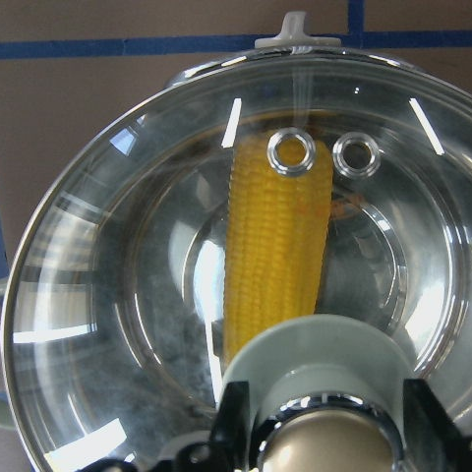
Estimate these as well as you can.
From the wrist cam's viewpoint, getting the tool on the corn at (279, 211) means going up.
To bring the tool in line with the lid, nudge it right.
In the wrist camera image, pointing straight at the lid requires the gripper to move up.
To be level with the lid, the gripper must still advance 11 cm.
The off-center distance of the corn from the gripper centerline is 2 cm to the left.
